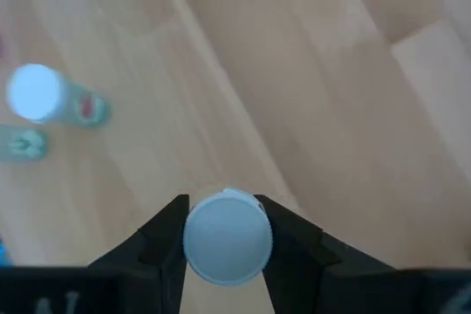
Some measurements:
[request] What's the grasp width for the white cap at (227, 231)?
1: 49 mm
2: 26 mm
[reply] 2
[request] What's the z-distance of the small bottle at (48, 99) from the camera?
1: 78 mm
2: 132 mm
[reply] 2
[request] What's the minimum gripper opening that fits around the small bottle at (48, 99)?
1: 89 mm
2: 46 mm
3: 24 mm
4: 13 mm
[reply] 3
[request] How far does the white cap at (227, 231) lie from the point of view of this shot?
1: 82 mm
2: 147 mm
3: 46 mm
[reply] 1
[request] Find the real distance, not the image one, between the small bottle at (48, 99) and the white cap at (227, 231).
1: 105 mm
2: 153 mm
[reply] 1
